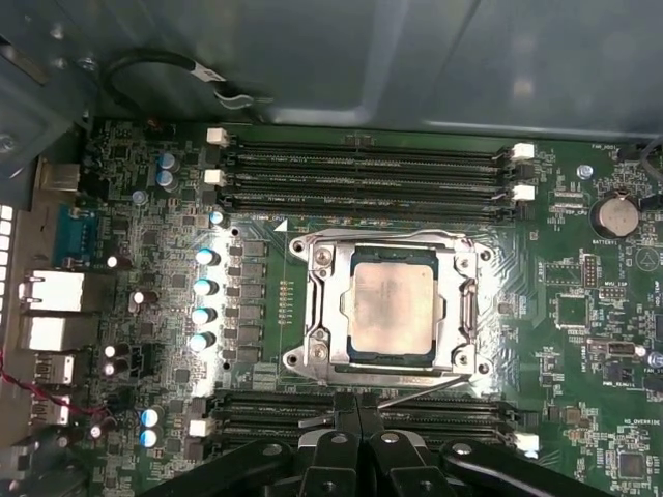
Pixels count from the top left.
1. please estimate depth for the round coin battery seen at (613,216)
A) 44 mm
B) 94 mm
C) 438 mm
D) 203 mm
D
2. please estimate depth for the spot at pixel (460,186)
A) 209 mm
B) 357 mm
A
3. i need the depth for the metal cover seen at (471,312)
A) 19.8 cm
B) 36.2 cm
A
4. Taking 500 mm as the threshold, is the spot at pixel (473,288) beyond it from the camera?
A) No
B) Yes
A
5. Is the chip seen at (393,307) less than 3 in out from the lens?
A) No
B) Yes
A
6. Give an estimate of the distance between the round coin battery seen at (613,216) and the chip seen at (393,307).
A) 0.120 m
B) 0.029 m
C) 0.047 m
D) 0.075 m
A
